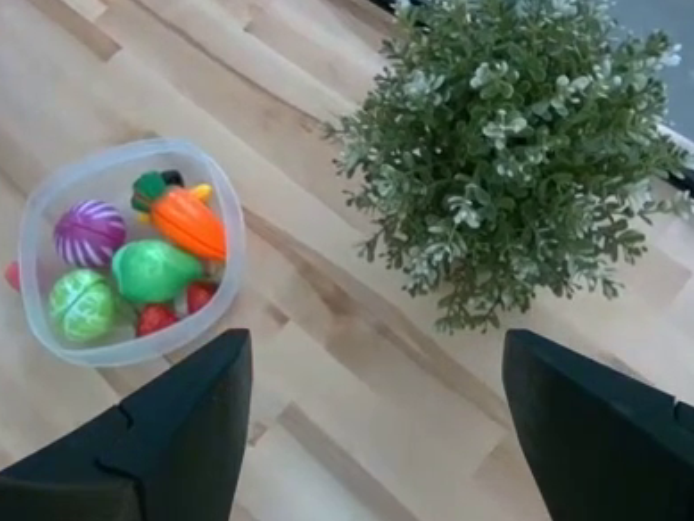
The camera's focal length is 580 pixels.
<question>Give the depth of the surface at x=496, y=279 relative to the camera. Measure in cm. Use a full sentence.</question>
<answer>The surface at x=496, y=279 lies at roughly 31.1 centimeters from the camera.</answer>
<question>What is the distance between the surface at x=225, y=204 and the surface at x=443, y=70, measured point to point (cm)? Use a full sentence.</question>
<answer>The vector from the surface at x=225, y=204 to the surface at x=443, y=70 has a length of 23.1 centimeters.</answer>
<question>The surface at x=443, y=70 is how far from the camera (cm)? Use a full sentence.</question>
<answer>The distance between the lens and the surface at x=443, y=70 is 28.6 centimeters.</answer>
